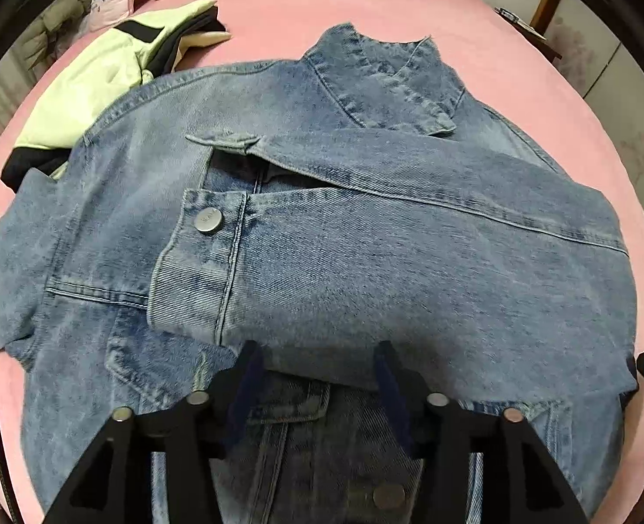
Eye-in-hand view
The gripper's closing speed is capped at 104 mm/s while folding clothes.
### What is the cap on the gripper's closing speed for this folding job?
104 mm/s

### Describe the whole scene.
A blue denim jacket lies on a pink surface that looks like a bed, with one sleeve folded across its front. A pale yellow-green and black garment is bunched up at the upper left. Two black gripper jaws reach in from the bottom of the view.

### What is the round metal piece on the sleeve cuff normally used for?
Fastening the cuff closed

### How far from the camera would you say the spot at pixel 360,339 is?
Roughly 12.9 cm

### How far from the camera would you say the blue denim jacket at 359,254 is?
Roughly 14.6 cm

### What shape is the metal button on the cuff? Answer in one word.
Round

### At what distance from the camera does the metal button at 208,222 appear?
Roughly 14.4 cm

